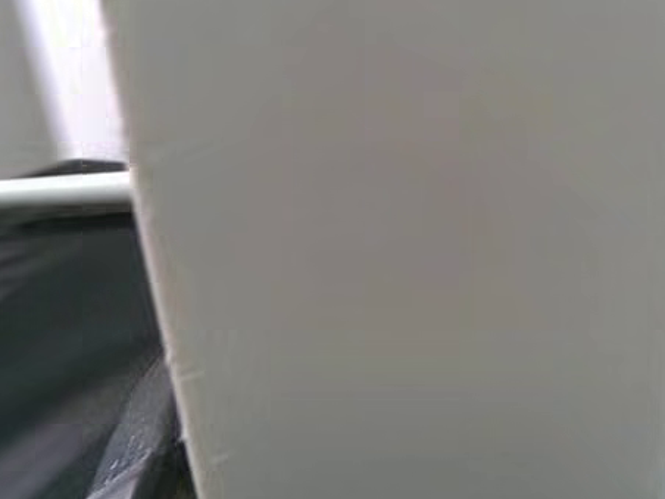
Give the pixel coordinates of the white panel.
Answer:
(439,214)

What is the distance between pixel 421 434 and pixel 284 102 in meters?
0.034

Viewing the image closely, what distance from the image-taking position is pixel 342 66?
5.0 cm

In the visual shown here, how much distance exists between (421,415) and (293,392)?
1.2 cm

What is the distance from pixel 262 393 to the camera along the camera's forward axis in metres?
0.059

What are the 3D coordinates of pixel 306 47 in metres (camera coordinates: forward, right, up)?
(0.049, -0.002, 0.017)

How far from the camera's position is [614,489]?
0.193 feet

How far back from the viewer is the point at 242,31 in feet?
0.162

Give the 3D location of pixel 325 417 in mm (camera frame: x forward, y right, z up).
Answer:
(59, -1, -16)

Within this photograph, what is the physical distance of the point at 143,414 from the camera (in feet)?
0.216

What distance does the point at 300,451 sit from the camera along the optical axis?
0.060m

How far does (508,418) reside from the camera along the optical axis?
0.189ft

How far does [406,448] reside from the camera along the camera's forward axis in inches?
2.34
